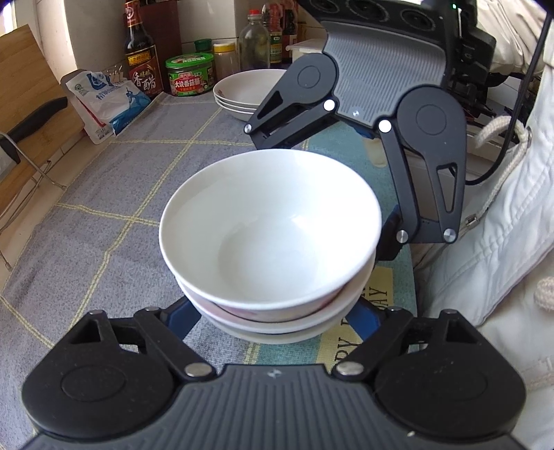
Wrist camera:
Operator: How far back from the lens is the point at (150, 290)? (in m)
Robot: Roughly 0.186 m.
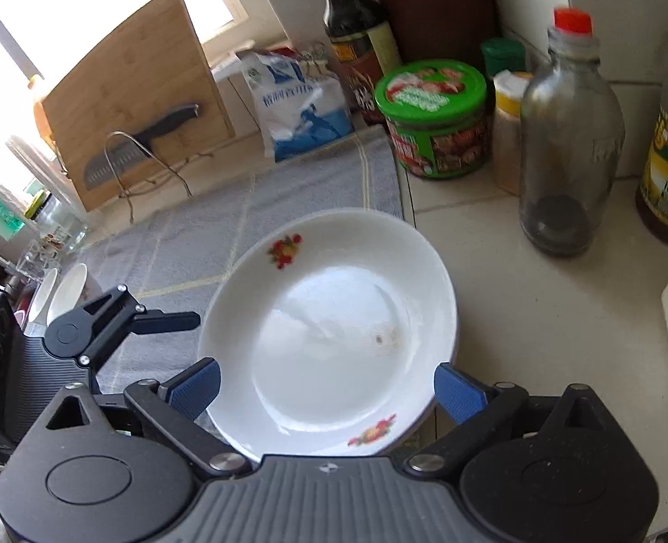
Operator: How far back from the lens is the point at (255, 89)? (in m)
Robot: Roughly 0.382 m.
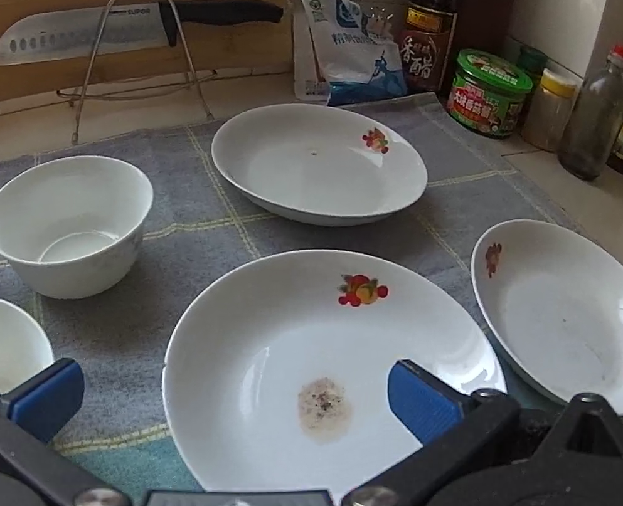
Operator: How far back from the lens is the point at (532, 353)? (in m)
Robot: Roughly 0.294 m.
